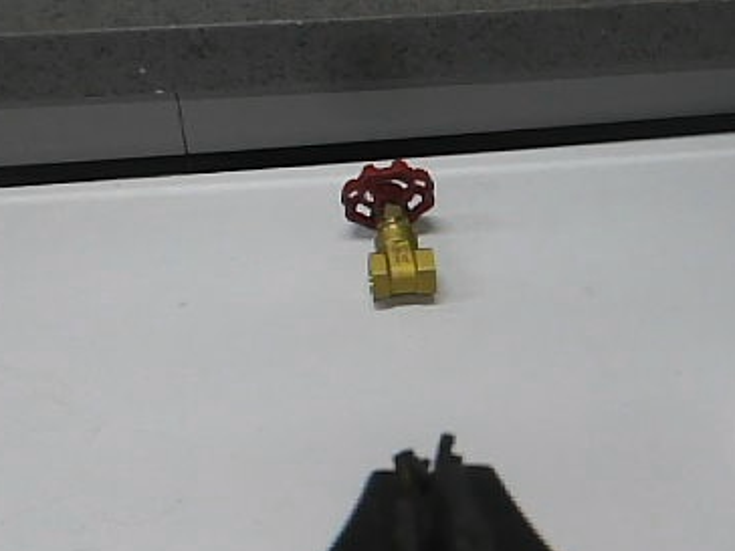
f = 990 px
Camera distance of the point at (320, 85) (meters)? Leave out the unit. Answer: 0.579
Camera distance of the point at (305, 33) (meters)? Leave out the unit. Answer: 0.554
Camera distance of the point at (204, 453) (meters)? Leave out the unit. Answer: 0.447
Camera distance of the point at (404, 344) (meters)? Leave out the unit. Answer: 0.496
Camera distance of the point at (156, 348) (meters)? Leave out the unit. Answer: 0.499
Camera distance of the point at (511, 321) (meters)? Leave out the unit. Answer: 0.506
